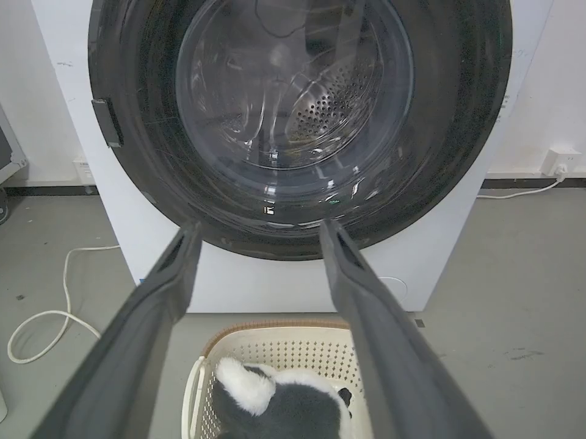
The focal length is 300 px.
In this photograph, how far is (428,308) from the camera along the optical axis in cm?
71.3

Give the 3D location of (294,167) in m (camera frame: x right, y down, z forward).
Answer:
(0.001, -0.083, 0.479)

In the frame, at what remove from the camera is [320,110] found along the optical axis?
432 millimetres

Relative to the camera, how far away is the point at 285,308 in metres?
0.638

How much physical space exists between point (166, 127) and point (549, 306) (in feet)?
2.956

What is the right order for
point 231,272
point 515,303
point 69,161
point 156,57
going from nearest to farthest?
point 156,57 → point 231,272 → point 515,303 → point 69,161

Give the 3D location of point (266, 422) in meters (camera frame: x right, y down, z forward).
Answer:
(-0.037, 0.282, 0.411)

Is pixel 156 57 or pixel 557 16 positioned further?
pixel 557 16

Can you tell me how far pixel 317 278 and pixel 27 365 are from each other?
618mm

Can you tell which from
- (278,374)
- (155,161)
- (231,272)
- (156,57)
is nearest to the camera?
(156,57)

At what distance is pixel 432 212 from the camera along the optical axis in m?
0.500

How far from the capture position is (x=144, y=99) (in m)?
0.357

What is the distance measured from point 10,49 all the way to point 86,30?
0.786 meters

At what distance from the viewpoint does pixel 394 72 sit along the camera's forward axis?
391 millimetres

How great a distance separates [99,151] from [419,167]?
1.463ft

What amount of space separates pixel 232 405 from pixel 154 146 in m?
0.382

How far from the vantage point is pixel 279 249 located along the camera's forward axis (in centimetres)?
47.9

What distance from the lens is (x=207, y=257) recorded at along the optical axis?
53.4 centimetres

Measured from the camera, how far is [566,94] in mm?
934

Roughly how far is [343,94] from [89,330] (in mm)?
701

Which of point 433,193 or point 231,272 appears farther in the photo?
point 231,272

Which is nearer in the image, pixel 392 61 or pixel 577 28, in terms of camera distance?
pixel 392 61

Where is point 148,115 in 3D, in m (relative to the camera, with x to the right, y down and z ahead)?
(-0.187, -0.134, 0.367)
